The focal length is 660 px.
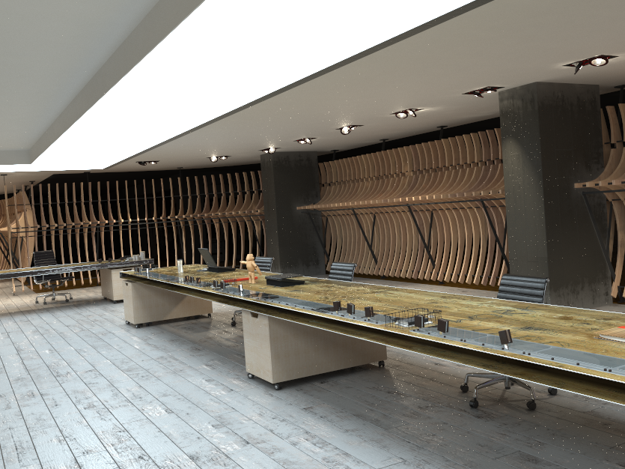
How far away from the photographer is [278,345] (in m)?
5.47

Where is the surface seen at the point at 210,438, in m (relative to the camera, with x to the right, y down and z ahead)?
(-0.67, 1.34, 4.41)

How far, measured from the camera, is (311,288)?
5.94 meters

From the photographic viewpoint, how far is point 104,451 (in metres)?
4.33

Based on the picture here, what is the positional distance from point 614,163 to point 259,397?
5685 mm

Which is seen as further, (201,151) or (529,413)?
(201,151)

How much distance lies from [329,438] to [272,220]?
1058cm

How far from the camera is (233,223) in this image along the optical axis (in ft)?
54.6

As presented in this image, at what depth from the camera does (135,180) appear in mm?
23132

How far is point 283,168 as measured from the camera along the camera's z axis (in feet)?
47.6

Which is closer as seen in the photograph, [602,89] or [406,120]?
[602,89]

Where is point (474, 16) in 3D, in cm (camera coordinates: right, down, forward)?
(118, -159, 479)

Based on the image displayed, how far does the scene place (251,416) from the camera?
4823mm

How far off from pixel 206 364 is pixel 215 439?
90.4 inches

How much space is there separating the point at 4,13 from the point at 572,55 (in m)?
4.96

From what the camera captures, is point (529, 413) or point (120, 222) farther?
point (120, 222)

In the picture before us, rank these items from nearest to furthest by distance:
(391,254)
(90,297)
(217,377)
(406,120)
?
1. (217,377)
2. (406,120)
3. (391,254)
4. (90,297)

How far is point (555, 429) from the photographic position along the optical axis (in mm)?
4049

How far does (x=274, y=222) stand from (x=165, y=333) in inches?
244

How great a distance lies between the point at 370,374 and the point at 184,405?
1582 mm

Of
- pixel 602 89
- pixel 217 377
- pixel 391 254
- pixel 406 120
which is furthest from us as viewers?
pixel 391 254

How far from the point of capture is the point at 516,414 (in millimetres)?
4385

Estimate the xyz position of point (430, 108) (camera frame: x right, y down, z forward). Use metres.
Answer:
(1.68, -1.79, 9.34)
